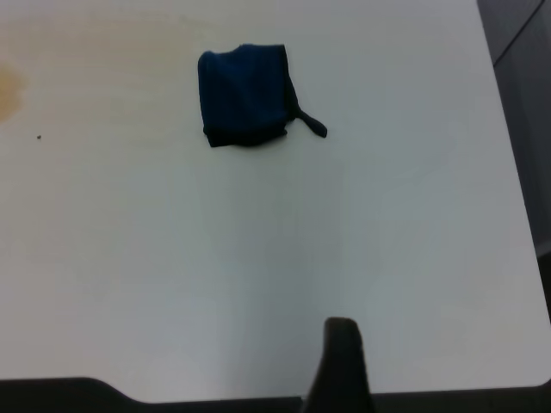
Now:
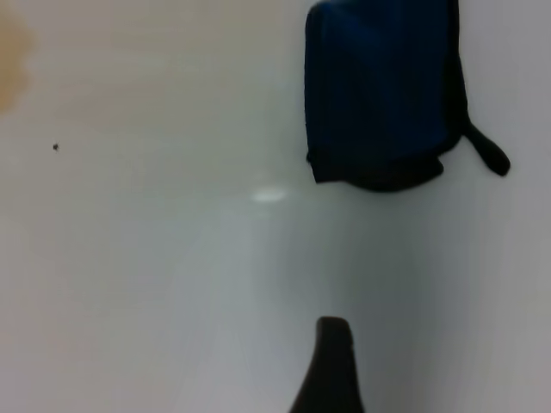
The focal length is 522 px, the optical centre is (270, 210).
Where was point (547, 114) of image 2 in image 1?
[344, 103]
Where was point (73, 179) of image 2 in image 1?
[50, 155]
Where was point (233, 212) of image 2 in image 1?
[158, 167]
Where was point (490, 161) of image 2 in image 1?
[315, 129]
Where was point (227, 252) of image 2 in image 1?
[155, 191]
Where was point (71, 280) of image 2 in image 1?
[48, 215]
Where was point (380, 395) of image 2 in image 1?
[263, 269]
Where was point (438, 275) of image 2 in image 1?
[292, 195]
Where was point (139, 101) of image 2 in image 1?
[94, 108]
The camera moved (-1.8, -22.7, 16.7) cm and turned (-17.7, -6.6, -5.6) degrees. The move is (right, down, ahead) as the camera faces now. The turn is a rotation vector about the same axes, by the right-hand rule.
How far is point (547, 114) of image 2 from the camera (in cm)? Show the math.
Match in image 1: (344, 103)
Lens distortion: small
Without the rotation = (344, 103) rotated by (17.7, 6.6, 5.6) degrees = (441, -76)
Parallax in y = -76 - 114 = -190 px
Pixels from centre = -76 - 210 = -286 px
Depth = (focal length * move down - pixels from centre * move ahead) / parallax = (522 * (-22.7) - (-286) * 16.7) / (-190) = (-11849.4 - (-4776.2)) / (-190) = -7073.2 / (-190) = 37.2 cm
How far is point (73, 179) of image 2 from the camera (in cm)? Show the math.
Match in image 1: (50, 155)
Lens distortion: small
Without the rotation = (50, 155) rotated by (17.7, 6.6, 5.6) degrees = (117, -33)
Parallax in y = -33 - 179 = -212 px
Pixels from centre = -33 - 210 = -243 px
Depth = (focal length * move down - pixels from centre * move ahead) / parallax = (522 * (-22.7) - (-243) * 16.7) / (-212) = (-11849.4 - (-4058.1)) / (-212) = -7791.3 / (-212) = 36.8 cm
